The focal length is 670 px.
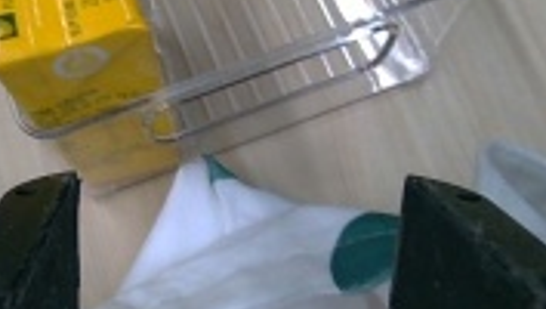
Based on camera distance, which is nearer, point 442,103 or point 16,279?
point 16,279

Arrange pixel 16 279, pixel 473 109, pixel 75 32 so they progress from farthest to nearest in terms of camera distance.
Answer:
pixel 473 109, pixel 75 32, pixel 16 279

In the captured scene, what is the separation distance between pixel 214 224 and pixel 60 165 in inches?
3.03

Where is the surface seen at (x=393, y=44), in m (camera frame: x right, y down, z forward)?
(0.048, -0.045, 0.285)

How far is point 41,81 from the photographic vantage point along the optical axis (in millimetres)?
168

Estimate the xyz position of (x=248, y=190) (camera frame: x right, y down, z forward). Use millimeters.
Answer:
(-9, 13, 239)

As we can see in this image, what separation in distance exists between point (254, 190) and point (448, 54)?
0.346 feet

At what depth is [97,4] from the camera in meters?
0.161

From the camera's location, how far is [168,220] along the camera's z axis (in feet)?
0.754

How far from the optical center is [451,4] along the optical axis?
29.5 centimetres

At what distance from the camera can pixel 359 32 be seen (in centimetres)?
21.5

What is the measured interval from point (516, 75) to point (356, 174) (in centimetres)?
7.8

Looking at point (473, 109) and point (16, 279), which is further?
point (473, 109)

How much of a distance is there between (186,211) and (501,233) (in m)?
0.157

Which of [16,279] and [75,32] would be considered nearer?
[16,279]

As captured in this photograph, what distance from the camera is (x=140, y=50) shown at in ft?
0.560

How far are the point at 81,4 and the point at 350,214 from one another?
106mm

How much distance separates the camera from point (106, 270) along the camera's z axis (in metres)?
0.252

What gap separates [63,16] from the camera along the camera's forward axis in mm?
160

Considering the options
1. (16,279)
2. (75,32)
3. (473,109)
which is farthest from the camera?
(473,109)

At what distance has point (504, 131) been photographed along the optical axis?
11.00 inches

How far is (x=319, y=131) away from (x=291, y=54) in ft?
0.225

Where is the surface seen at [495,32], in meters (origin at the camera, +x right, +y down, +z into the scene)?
(0.089, -0.050, 0.292)
